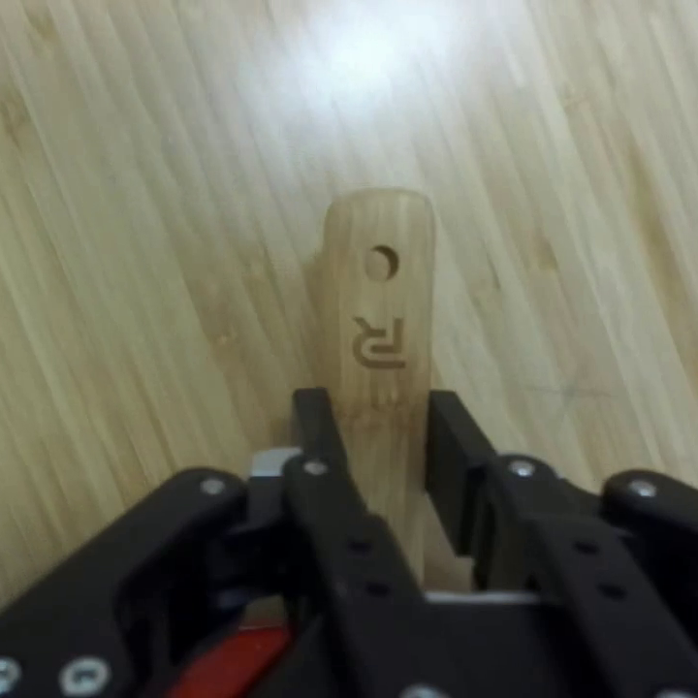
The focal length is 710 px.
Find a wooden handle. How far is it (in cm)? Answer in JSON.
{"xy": [376, 265], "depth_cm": 16.7}
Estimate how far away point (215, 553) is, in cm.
11.5
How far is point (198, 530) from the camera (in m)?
0.11
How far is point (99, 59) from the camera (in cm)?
19.3
